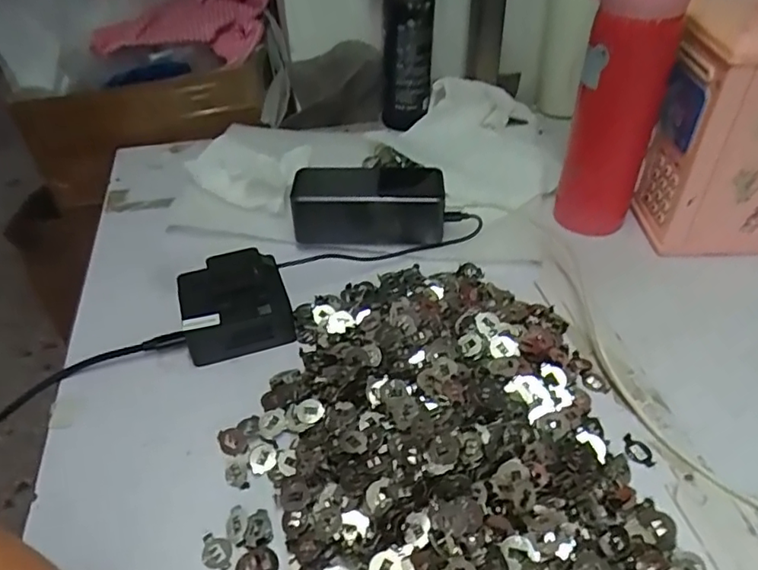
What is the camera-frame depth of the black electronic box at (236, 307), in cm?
43.3
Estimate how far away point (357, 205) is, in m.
0.48
